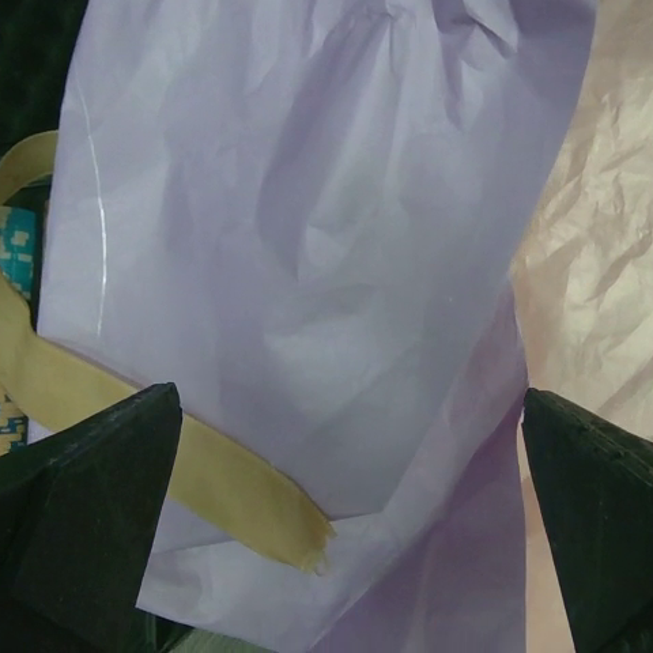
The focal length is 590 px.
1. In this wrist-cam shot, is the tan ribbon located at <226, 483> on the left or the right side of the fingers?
Left
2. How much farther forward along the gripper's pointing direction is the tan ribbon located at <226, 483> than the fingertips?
0.6 centimeters
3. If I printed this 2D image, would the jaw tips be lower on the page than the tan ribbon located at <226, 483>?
No
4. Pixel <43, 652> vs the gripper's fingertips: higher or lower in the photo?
Lower
